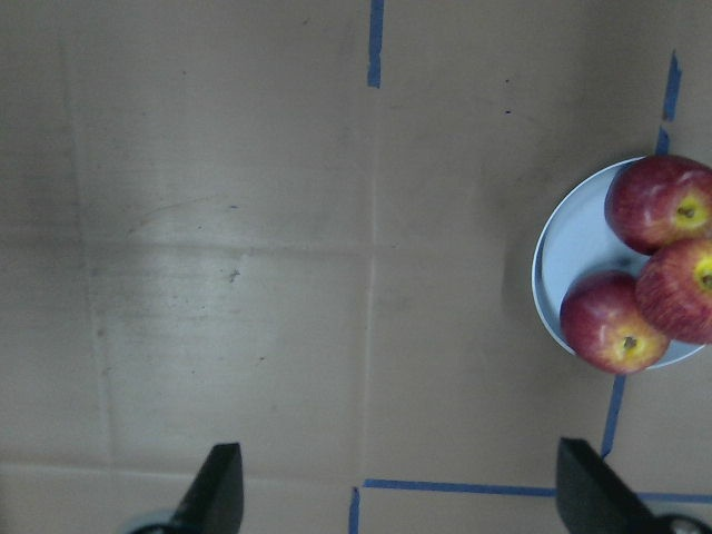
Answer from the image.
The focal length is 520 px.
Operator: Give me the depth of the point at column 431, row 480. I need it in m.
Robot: about 0.504 metres
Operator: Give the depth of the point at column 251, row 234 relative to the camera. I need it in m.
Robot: about 0.442 metres
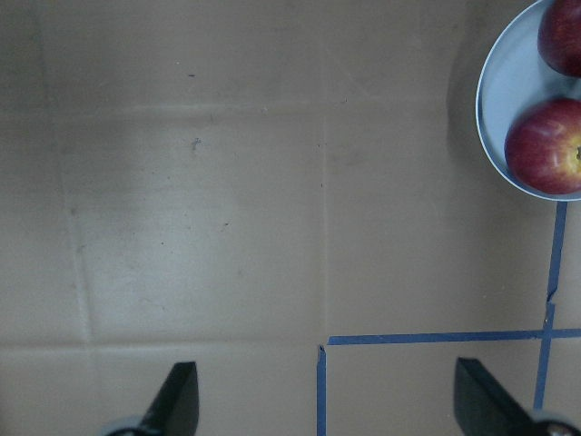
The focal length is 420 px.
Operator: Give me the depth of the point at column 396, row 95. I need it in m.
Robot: about 0.385 metres
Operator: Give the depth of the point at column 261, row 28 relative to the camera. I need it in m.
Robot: about 0.372 metres
